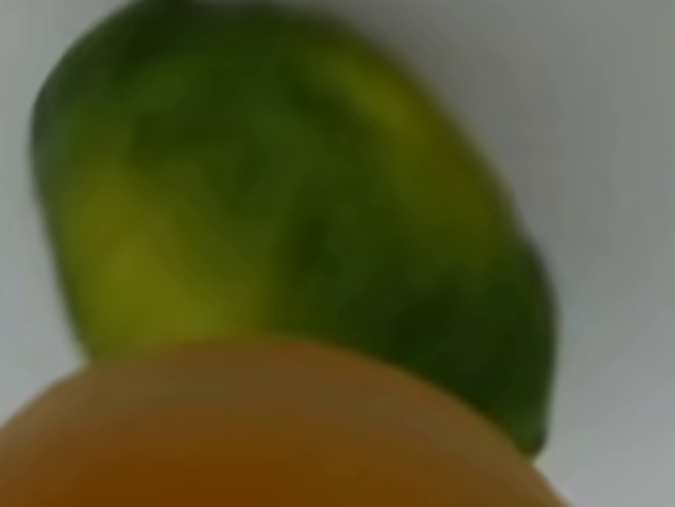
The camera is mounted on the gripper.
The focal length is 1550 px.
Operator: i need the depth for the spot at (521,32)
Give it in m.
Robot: 0.251 metres
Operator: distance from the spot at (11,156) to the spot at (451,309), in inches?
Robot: 3.0 inches
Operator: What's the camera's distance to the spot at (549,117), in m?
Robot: 0.253 metres
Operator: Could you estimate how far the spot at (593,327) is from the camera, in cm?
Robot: 25.9 centimetres
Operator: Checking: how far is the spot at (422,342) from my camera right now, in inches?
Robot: 7.9 inches
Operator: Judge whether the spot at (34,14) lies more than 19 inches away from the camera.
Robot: nope
